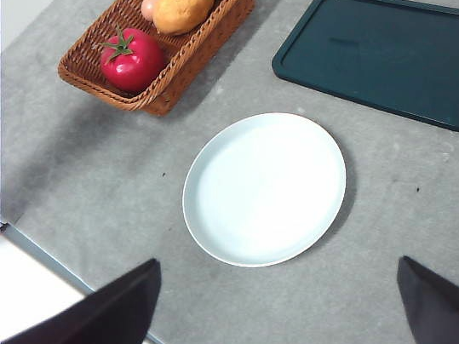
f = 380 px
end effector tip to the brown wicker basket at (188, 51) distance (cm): 42.4
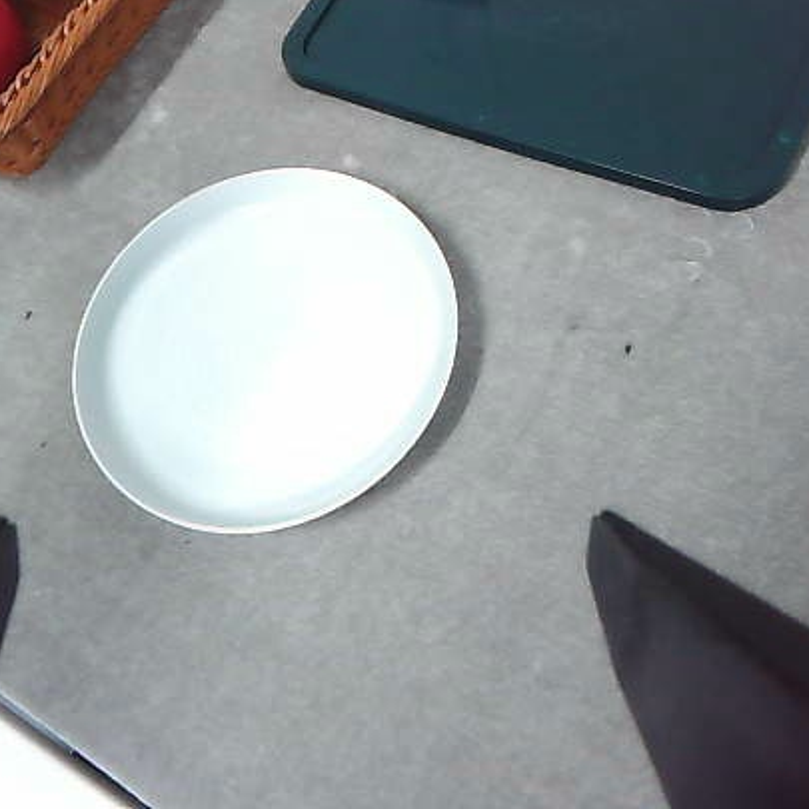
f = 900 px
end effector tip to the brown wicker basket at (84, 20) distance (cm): 42.3
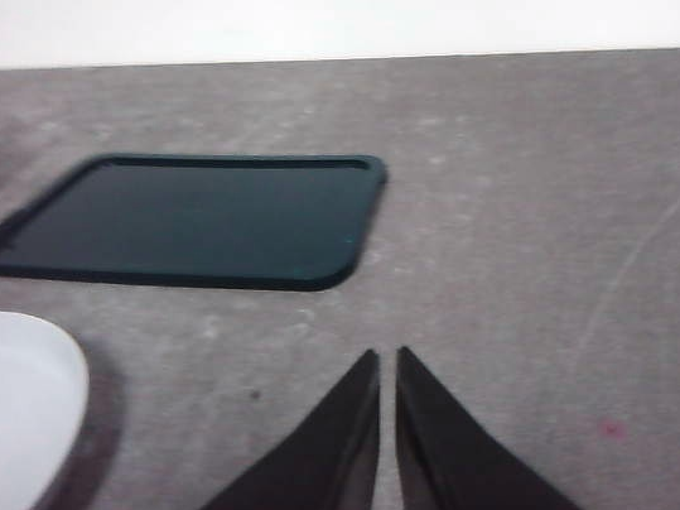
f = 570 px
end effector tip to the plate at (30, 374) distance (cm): 24.5
